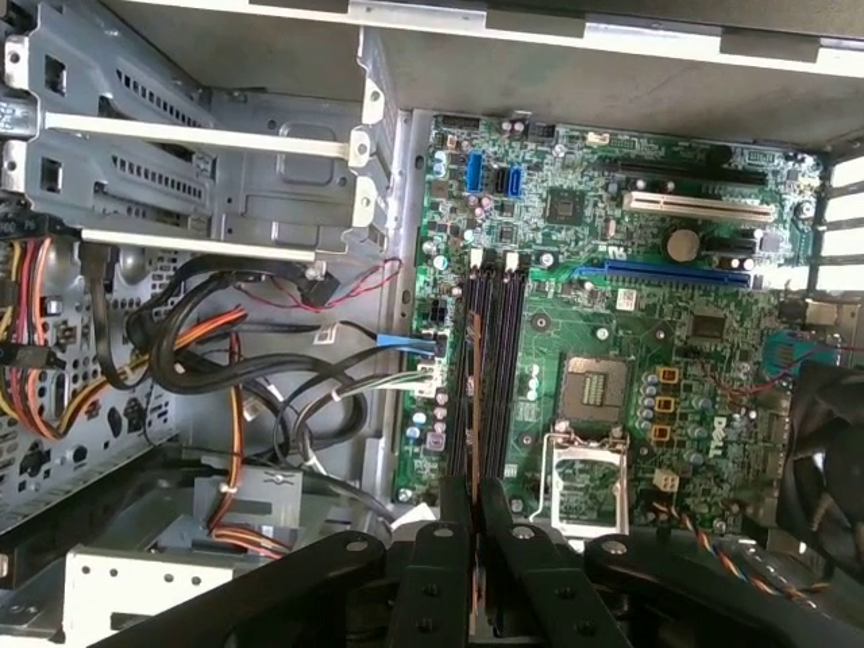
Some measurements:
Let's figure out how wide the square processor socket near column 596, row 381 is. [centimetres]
3.9 cm or so.
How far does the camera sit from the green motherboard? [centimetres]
About 32.6 cm from the camera.
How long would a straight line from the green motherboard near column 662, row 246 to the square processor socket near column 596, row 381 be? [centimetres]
Roughly 9.2 cm in a straight line.
